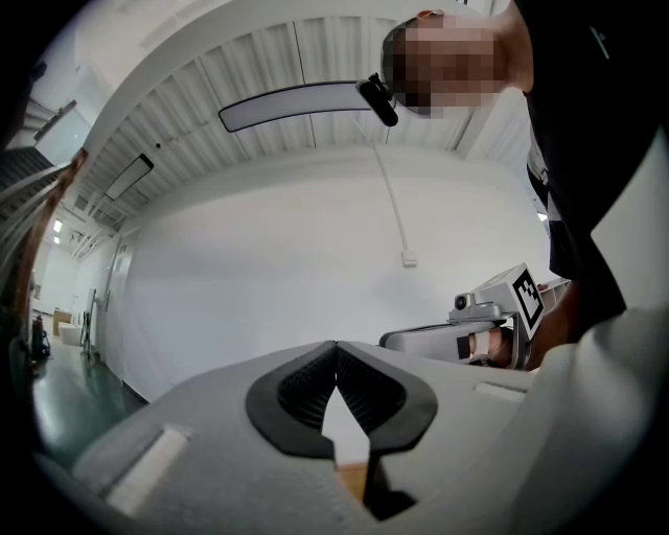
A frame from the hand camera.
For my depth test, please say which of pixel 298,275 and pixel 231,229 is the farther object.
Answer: pixel 231,229
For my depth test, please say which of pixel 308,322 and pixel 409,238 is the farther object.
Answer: pixel 409,238
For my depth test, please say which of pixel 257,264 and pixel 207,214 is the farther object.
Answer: pixel 207,214
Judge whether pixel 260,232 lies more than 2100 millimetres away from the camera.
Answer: no
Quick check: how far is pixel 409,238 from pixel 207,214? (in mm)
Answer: 1851 millimetres
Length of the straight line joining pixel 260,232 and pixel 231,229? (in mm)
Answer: 312 millimetres
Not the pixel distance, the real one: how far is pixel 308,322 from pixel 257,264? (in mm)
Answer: 548 millimetres
